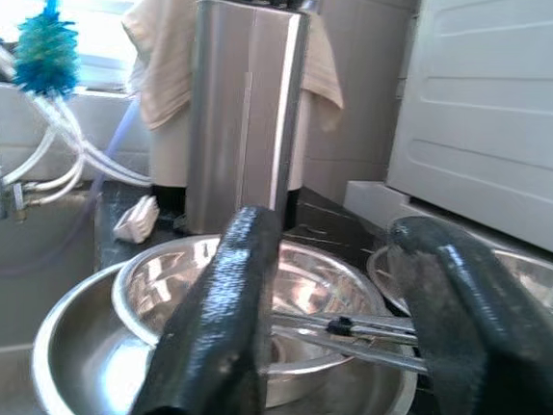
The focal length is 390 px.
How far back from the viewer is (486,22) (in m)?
0.446

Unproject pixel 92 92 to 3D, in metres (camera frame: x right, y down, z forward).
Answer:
(-0.260, -0.163, 0.547)

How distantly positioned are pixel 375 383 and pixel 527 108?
1.194 feet

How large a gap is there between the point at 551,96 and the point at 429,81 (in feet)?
0.524

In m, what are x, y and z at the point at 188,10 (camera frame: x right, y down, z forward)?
(-0.095, -0.213, 0.414)

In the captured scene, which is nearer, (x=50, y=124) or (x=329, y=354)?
(x=329, y=354)

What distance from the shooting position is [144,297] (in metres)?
0.217

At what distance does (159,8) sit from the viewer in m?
0.430

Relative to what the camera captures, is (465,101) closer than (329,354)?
No

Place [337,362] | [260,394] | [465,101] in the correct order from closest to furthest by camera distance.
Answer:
[260,394]
[337,362]
[465,101]

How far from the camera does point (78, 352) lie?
0.195 m

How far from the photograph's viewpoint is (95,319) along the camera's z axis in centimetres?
21.1

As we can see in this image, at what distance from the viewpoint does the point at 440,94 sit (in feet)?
1.649

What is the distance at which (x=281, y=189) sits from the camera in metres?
0.408

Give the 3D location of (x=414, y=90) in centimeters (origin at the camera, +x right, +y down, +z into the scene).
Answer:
(19.4, -16.5, 53.9)

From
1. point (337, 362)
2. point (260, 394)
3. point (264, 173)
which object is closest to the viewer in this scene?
point (260, 394)

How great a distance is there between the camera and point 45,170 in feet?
1.671

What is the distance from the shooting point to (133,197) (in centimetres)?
49.2

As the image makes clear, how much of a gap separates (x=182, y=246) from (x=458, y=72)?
417 mm

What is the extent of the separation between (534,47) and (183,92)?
0.379 metres

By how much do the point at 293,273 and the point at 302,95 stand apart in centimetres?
33.6

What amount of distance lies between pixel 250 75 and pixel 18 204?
0.260m
